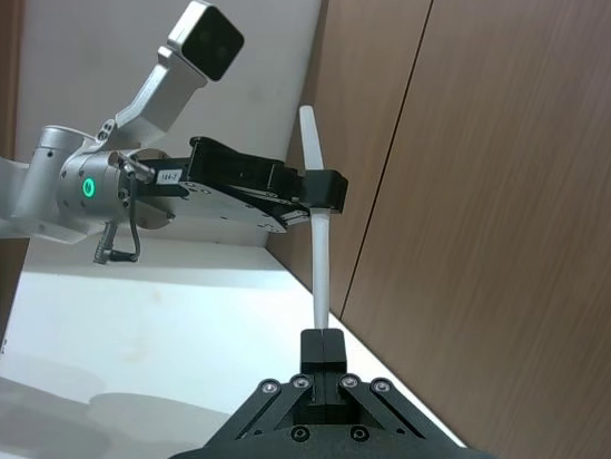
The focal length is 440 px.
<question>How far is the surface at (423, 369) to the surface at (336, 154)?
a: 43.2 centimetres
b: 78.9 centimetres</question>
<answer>a</answer>
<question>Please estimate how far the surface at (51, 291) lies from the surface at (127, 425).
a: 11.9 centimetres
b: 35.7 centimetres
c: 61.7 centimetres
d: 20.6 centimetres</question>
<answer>b</answer>
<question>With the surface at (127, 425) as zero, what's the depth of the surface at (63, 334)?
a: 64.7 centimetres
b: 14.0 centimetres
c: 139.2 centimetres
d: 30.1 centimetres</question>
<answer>b</answer>
